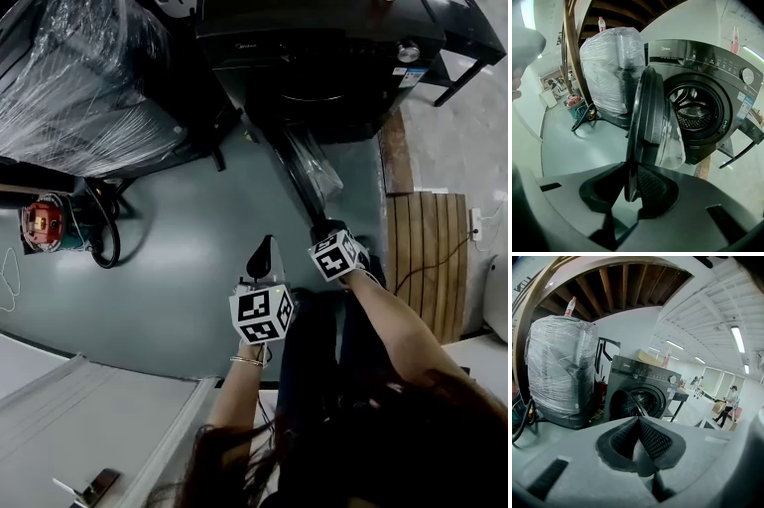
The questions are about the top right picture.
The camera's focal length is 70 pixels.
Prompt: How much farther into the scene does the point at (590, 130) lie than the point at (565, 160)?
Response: 333mm.

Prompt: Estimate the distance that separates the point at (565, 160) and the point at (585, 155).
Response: 307mm.

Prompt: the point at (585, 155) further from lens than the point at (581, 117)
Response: No.

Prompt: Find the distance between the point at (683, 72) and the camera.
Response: 284mm.

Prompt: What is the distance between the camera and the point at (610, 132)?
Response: 942mm.

